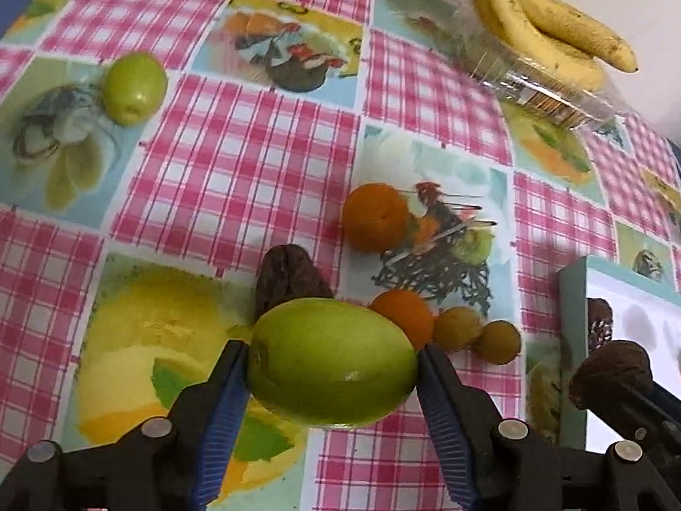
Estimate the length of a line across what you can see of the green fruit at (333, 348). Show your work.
Physical size ≈ 3.5 cm
Edges: (329, 426), (336, 300)
Size in pixels = √((336 − 329)² + (426 − 300)²) = 126 px
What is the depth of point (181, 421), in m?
0.077
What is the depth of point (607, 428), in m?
0.223
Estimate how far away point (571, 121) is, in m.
0.345
